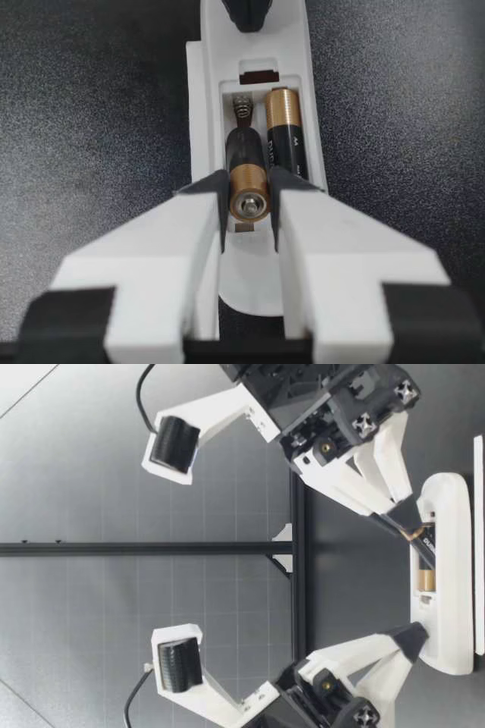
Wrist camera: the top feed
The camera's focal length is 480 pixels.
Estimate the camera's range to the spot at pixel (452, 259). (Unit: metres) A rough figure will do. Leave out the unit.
0.19
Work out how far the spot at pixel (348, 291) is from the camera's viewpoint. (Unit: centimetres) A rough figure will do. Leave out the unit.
6
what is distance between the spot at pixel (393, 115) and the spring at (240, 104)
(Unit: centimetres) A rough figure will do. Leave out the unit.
7
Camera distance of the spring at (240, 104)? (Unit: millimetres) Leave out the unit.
196
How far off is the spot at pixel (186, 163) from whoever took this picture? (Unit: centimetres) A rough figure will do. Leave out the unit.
21
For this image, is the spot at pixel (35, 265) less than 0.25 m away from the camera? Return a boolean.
True
